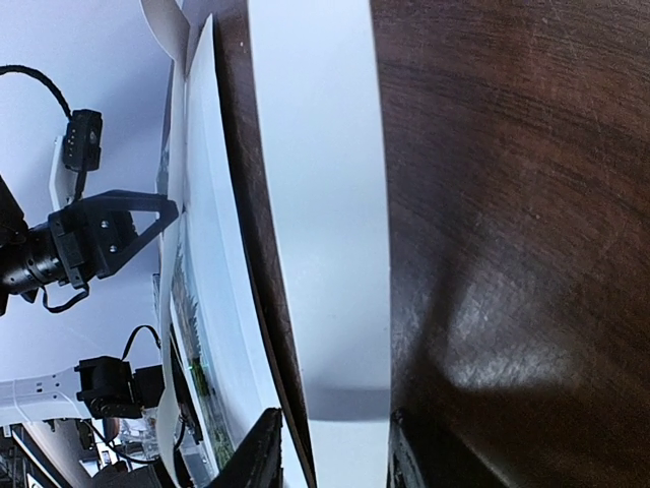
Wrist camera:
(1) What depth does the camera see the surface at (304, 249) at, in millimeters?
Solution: Around 133 mm.
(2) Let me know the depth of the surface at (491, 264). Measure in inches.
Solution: Maybe 2.8 in.
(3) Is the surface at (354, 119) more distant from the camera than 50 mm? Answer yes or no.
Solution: yes
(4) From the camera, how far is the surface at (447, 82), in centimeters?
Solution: Close to 7.4 cm.
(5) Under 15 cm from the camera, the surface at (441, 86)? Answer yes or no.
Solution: yes
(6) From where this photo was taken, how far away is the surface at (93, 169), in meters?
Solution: Roughly 0.255 m from the viewpoint.
